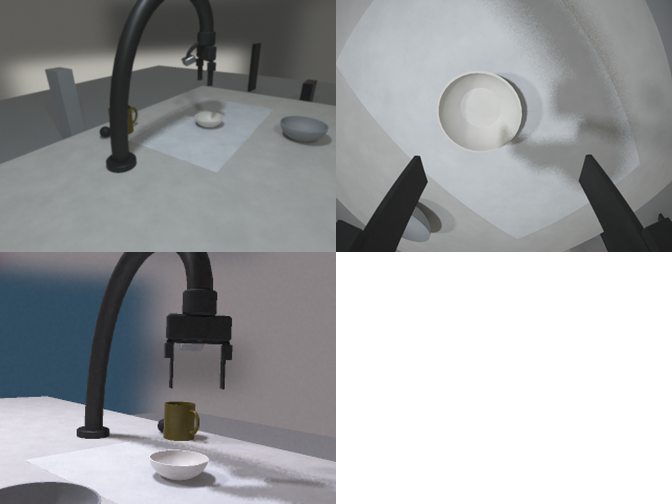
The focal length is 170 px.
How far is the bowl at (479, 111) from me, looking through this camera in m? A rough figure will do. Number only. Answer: 0.25
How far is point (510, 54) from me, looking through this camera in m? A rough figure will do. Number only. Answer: 0.22
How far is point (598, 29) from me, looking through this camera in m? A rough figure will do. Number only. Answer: 0.21
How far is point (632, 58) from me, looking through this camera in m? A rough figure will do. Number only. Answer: 0.22
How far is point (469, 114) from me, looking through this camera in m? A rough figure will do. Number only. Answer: 0.25
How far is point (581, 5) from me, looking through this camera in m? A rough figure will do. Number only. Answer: 0.19
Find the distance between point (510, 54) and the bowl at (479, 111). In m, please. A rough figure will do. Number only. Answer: 0.09
